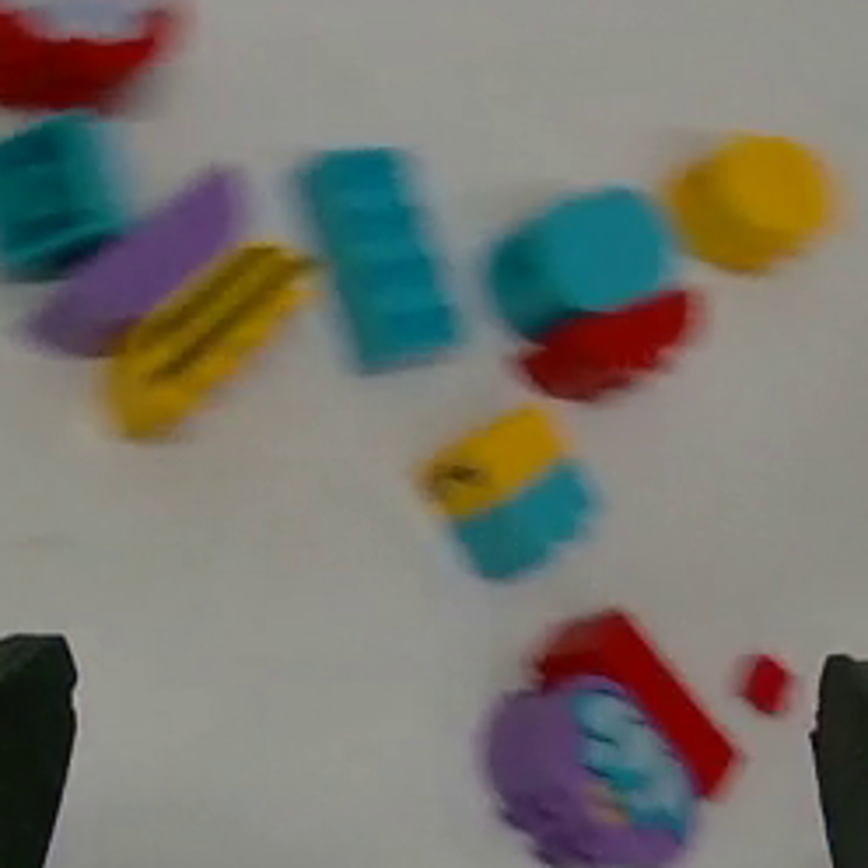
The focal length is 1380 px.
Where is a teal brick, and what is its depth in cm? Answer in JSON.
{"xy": [386, 253], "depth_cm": 40.1}
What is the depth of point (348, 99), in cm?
43.2
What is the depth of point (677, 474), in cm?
47.8
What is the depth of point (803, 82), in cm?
58.3
